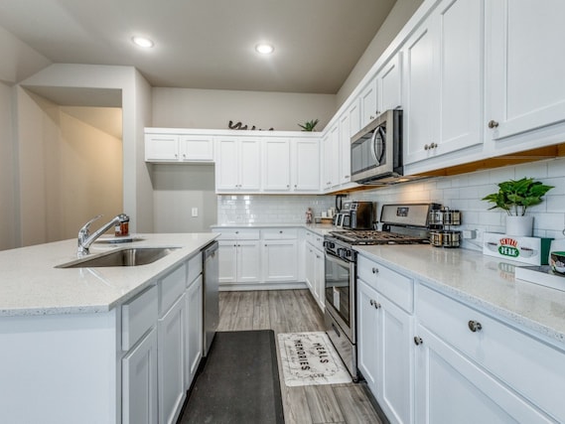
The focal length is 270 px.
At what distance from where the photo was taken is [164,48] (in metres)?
3.11

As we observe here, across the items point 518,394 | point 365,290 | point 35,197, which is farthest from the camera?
point 35,197

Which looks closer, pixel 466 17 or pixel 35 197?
pixel 466 17

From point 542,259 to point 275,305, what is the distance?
2.59 metres

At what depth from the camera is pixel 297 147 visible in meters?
3.96

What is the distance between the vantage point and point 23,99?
3288mm

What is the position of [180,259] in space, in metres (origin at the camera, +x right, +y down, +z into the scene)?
(-0.52, 0.24, 1.39)

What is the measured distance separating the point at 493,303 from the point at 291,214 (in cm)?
359

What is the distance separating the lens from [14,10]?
8.13ft

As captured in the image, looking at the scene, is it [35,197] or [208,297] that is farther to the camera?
[35,197]

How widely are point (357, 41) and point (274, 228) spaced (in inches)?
95.5

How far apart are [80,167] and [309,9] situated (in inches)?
175

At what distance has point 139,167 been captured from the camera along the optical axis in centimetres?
367

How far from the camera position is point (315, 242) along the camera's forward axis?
10.3 feet

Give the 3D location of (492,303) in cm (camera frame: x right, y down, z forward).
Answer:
(56, 24, 72)

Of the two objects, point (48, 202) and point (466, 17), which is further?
point (48, 202)

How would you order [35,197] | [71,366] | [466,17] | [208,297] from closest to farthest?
[71,366] → [466,17] → [208,297] → [35,197]

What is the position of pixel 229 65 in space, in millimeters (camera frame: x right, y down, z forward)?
(-667, -1864, 3449)

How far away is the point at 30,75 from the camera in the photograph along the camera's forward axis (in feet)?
10.8

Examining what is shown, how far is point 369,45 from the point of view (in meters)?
2.96

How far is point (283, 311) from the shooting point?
9.99ft

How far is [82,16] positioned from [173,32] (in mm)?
799

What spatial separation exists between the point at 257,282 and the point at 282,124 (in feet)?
8.03
